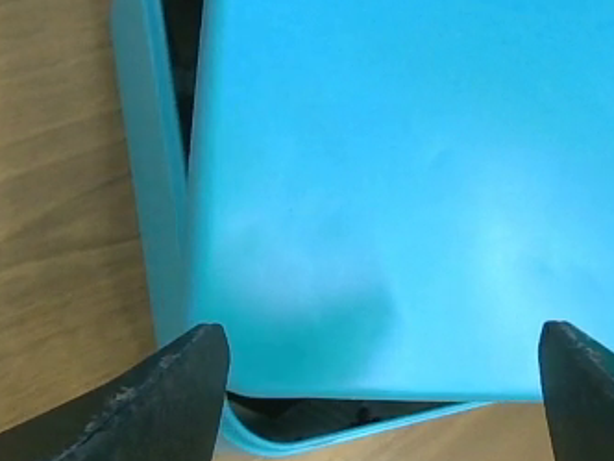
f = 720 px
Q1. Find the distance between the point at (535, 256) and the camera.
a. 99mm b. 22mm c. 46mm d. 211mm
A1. d

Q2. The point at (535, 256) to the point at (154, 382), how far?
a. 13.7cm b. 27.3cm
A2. a

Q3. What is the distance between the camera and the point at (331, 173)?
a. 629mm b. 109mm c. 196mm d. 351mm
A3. c

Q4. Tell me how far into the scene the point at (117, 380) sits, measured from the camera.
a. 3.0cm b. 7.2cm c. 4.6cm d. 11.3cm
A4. d

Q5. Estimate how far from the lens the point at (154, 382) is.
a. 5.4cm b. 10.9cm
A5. b

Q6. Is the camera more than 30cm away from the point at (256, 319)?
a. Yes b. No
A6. b

